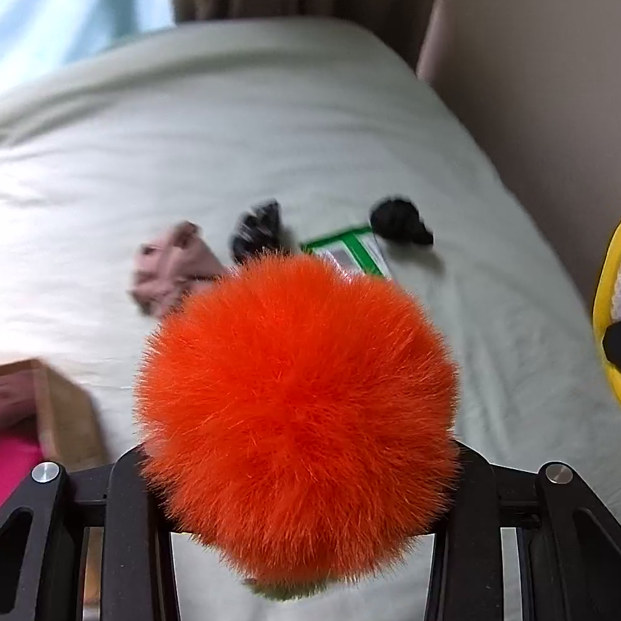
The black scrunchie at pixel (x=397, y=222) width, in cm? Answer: about 5.5 centimeters
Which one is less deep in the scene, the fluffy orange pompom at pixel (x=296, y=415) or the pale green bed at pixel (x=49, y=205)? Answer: the fluffy orange pompom
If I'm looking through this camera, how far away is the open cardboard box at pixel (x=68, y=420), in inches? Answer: about 8.6 inches
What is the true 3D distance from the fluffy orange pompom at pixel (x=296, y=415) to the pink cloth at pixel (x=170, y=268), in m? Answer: about 0.292 meters
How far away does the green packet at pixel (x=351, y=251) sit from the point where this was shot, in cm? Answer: about 34.1 centimeters
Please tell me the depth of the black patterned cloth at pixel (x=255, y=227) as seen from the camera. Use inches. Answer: about 13.4 inches
